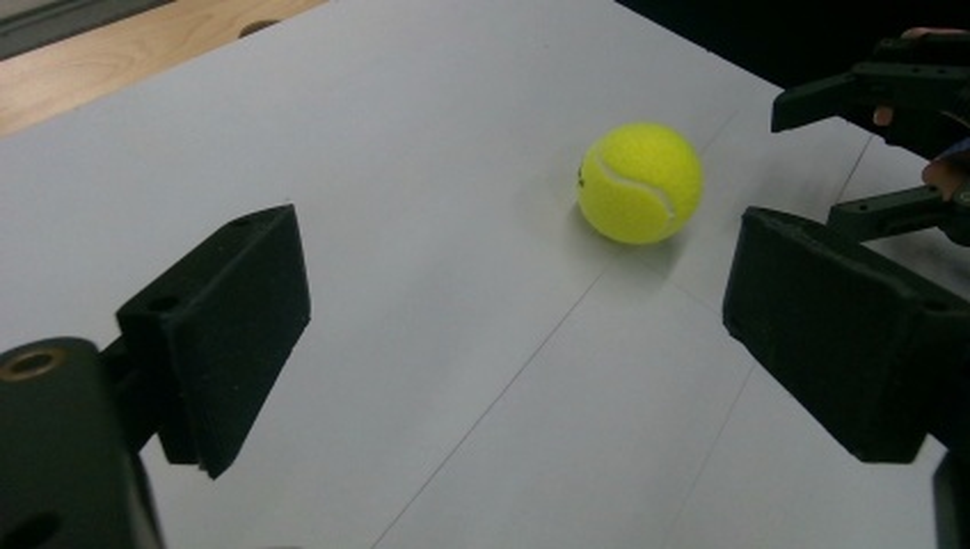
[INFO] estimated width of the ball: 6.3 cm
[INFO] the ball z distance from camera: 24.8 cm
